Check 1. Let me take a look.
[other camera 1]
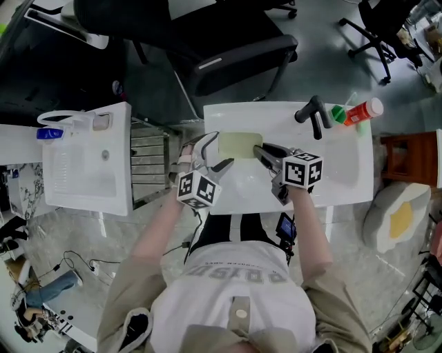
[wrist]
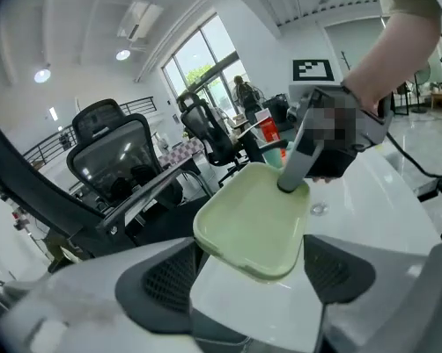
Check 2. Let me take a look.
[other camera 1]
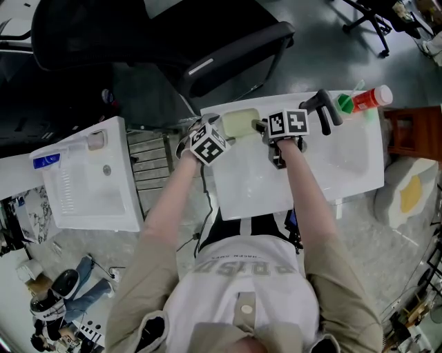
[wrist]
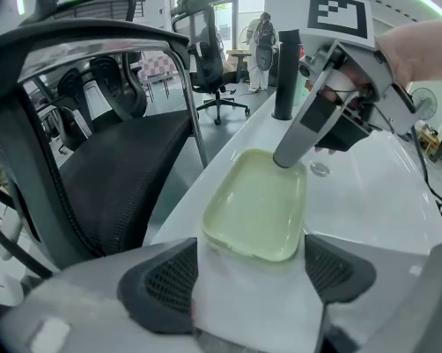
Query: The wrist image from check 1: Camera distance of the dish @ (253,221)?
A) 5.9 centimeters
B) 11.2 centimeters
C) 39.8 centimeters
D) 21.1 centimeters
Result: B
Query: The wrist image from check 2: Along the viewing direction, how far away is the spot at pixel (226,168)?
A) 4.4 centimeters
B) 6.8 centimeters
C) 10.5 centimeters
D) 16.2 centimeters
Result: D
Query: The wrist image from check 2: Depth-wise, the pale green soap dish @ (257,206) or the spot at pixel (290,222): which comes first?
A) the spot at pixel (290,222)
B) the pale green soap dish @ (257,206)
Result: A
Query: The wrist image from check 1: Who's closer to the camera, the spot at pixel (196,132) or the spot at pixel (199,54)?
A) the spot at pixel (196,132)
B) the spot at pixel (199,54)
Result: A
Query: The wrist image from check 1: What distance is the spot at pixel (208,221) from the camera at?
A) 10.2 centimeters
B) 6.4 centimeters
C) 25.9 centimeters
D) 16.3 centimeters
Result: A
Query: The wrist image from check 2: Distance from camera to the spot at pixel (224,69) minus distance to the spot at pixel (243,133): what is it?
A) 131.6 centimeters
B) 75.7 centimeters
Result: B
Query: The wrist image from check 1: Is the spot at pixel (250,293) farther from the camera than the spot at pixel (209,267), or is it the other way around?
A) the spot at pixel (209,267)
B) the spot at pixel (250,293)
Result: A
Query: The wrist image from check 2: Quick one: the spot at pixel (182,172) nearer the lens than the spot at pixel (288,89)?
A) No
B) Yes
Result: A
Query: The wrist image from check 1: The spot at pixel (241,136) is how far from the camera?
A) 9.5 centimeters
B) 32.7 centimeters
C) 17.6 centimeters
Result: B
